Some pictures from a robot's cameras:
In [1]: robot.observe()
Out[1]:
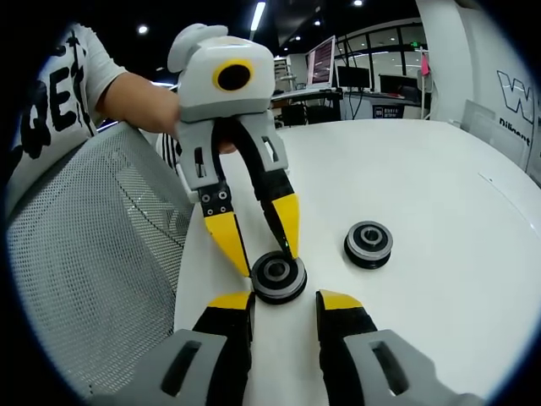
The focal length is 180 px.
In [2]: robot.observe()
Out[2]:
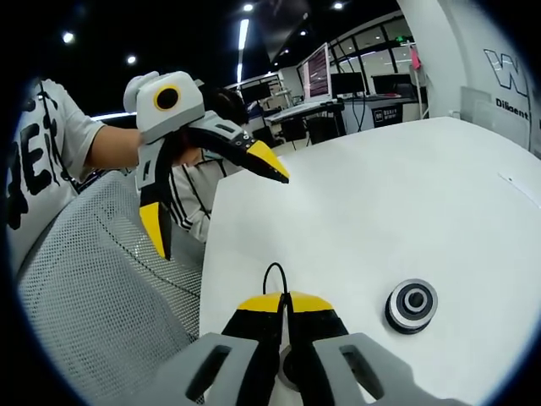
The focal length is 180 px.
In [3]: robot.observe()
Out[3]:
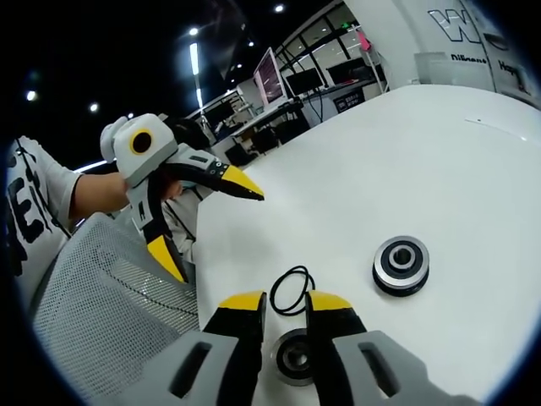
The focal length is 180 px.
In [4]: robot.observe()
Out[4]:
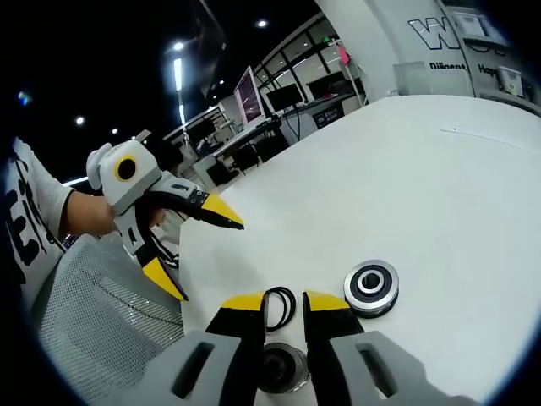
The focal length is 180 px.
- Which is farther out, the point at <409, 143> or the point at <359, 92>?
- the point at <359, 92>
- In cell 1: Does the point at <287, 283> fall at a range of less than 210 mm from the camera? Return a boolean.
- true
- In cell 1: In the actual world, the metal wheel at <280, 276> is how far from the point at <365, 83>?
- 2858 mm
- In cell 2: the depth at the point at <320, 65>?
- 525 mm
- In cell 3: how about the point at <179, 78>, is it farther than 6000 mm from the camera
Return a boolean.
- false
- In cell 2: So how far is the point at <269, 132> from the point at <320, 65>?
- 3147 mm
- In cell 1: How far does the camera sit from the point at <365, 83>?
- 1898 mm
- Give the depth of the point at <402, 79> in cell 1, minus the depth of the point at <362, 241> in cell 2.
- 1591 mm
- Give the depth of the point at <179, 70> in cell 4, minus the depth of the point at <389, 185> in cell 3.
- 1720 mm
